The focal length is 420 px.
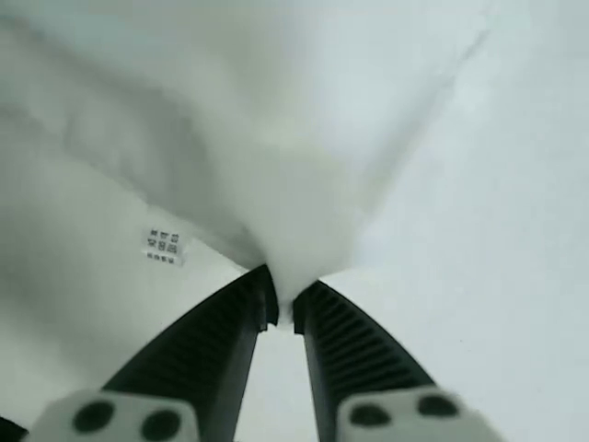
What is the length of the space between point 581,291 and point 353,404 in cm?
16.8

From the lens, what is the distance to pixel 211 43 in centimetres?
14.7

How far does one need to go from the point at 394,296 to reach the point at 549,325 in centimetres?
7.6

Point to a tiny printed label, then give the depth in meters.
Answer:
(162,247), 0.189 meters

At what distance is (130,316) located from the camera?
204mm

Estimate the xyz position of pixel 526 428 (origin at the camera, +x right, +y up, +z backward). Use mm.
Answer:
(129, -116, -227)

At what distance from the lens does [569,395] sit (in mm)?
217

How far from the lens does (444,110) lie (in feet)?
0.529

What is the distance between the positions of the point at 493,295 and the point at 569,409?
0.296ft

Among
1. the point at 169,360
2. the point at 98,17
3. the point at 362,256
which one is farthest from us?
the point at 362,256

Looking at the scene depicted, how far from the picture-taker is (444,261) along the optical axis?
0.613 feet

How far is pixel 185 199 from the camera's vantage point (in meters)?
0.170

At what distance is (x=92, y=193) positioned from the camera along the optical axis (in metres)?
0.179

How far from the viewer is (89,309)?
20.3 centimetres

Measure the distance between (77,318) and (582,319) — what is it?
0.793 ft

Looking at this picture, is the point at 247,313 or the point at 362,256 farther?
the point at 362,256

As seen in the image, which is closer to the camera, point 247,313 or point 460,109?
point 247,313

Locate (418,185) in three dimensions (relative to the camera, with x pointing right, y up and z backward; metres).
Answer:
(0.053, 0.012, -0.173)
